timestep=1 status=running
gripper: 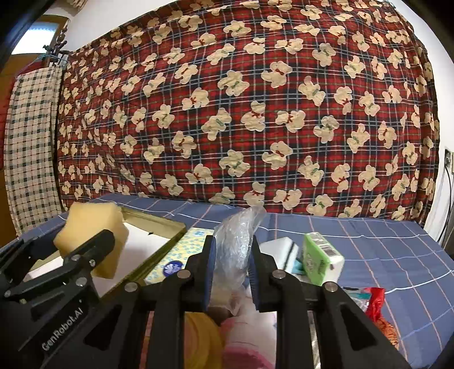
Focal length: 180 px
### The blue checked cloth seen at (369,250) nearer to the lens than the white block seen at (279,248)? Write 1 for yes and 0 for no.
0

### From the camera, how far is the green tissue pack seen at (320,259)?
approximately 0.158 m

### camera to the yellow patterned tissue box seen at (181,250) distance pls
approximately 0.204 m

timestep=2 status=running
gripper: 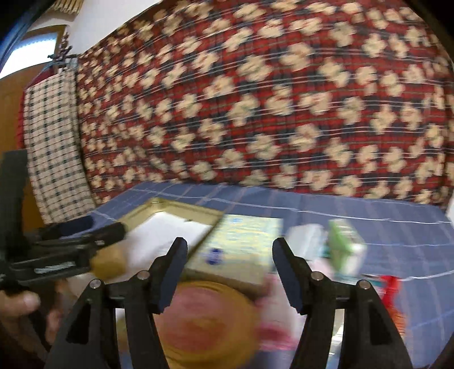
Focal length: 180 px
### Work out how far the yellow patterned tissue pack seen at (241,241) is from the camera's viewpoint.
approximately 0.224 m

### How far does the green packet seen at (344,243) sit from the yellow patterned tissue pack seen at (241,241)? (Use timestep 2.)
approximately 0.132 m

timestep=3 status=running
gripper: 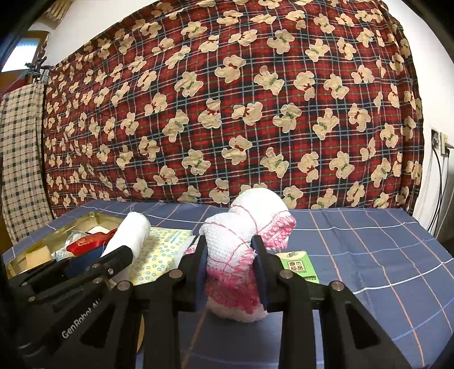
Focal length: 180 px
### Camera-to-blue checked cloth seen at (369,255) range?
approximately 0.222 m

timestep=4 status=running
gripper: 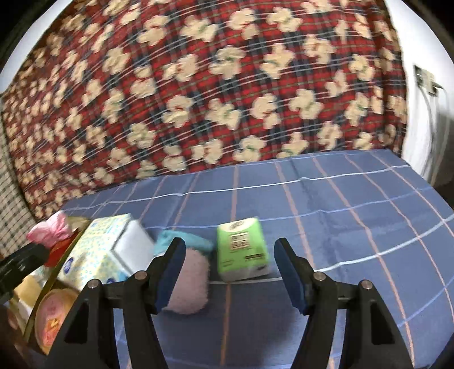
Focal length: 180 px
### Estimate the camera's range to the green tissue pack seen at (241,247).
approximately 0.171 m

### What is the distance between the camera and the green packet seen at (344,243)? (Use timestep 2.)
approximately 0.164 m

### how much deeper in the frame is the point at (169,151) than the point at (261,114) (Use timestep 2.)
approximately 0.148 m

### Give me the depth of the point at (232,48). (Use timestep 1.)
approximately 0.341 m

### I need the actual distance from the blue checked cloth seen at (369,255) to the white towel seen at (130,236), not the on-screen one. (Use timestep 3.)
approximately 0.360 m

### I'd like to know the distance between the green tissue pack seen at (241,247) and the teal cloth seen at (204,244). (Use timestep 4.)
approximately 0.046 m

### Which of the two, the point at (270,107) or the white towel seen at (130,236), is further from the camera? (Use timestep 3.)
the point at (270,107)

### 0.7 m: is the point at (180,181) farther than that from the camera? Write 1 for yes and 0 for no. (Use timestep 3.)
0

